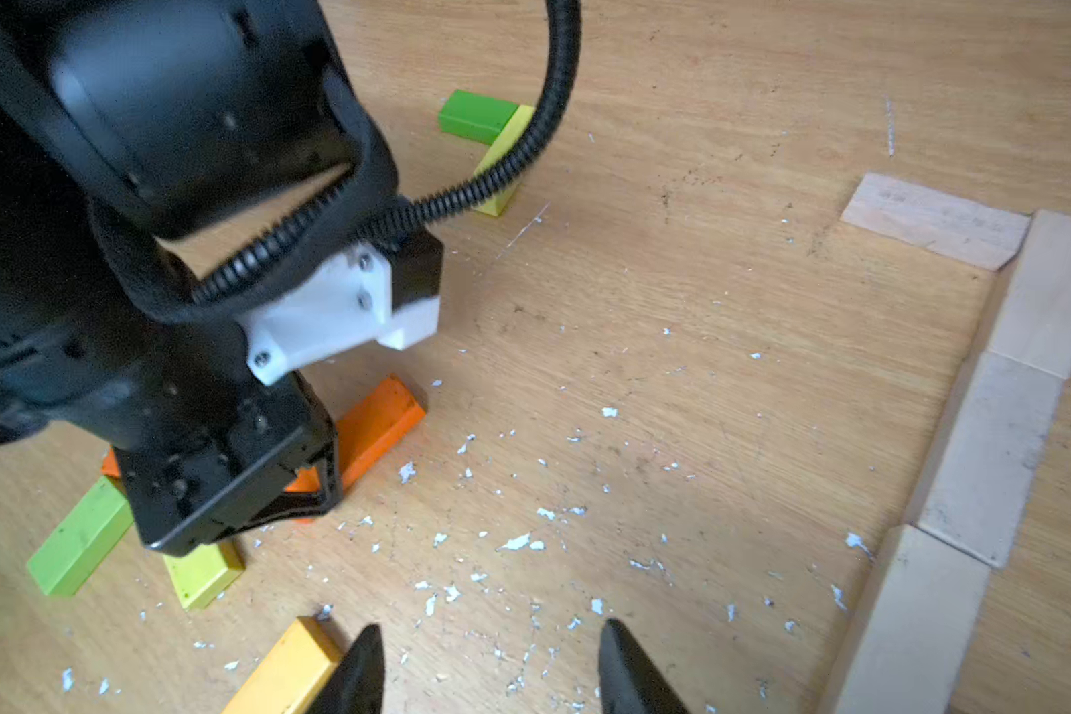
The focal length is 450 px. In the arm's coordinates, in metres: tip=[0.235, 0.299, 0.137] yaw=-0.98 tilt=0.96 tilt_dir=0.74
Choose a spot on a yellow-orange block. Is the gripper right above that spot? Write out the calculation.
Yellow-orange block: pixel (273, 692)
Where the gripper would land: (539, 644)
Offset right in the image: about -0.122 m
Offset up in the image: about -0.019 m
Image right, in the arm's axes = (cos(yaw), sin(yaw)) = (cos(-0.98), sin(-0.98)) = (0.557, -0.830)
Image up, in the arm's axes = (-sin(yaw), cos(yaw)) = (0.830, 0.557)
Move = offset right * image right + offset up * image up = -0.122 * (0.557, -0.830) + (-0.019) * (0.830, 0.557) = (-0.084, 0.091) m
Target = tip + move = (0.235, 0.299) + (-0.084, 0.091) = (0.151, 0.390) m
Distance to move = sqrt((-0.084)^2 + 0.091^2) = 0.124 m
Lined up (within 0.02 m)? 0.124 >= 0.02, so no
